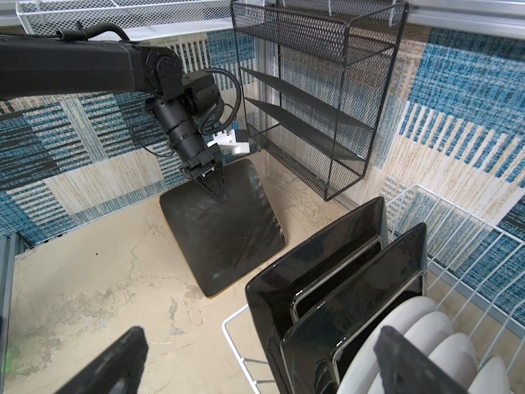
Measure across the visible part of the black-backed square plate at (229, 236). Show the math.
Real span: about 20.1 cm
Opposite edges: (180, 248), (270, 204)
Span in the image = sqrt((270 - 180)^2 + (248 - 204)^2) = 100 px
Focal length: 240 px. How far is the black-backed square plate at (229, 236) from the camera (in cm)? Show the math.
Distance = focal length * real span / span in the image = 240 * 20.1 / 100 = 48.2 cm
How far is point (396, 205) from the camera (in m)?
0.54
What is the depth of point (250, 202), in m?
0.50
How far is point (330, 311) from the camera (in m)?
0.21
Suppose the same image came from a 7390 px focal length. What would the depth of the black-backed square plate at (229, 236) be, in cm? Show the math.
Distance = focal length * real span / span in the image = 7390 * 20.1 / 100 = 1485.4 cm
